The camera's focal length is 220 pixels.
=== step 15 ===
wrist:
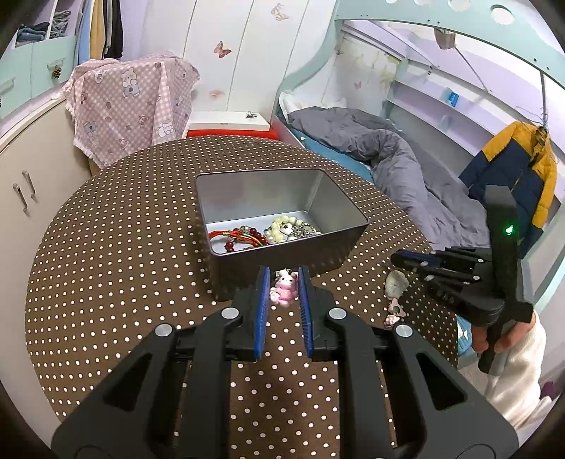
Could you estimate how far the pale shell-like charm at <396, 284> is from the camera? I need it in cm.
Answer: 22.5 cm.
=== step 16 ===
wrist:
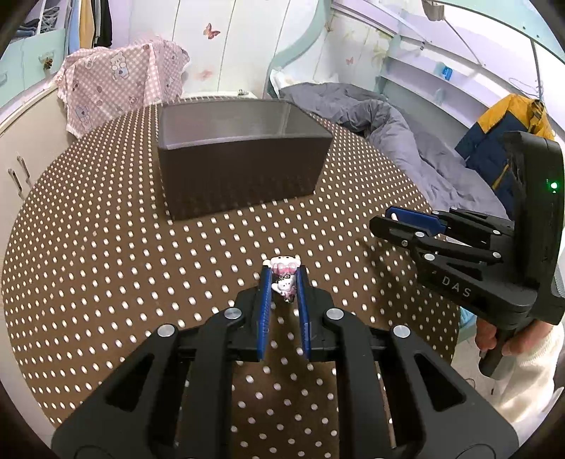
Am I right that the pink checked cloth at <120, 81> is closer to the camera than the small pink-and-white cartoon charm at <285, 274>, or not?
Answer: No.
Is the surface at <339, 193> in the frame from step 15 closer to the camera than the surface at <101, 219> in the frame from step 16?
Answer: No.
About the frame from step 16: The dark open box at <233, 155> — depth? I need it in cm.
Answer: 14.6 cm.
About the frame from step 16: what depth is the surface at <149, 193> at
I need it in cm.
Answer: 17.8 cm.
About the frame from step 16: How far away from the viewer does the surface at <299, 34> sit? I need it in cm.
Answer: 125.3 cm.
